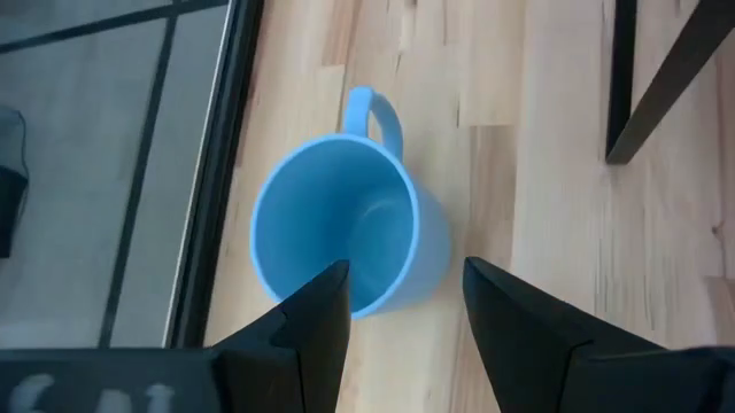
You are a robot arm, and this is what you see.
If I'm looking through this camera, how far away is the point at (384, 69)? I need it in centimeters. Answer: 27.9 cm.
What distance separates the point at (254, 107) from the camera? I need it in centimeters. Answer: 32.1 cm.
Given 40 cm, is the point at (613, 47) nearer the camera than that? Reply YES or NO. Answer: YES.
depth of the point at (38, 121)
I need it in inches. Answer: 80.4 in.
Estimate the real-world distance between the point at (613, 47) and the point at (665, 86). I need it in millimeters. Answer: 120 mm.
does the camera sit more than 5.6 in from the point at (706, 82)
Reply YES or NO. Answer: YES.
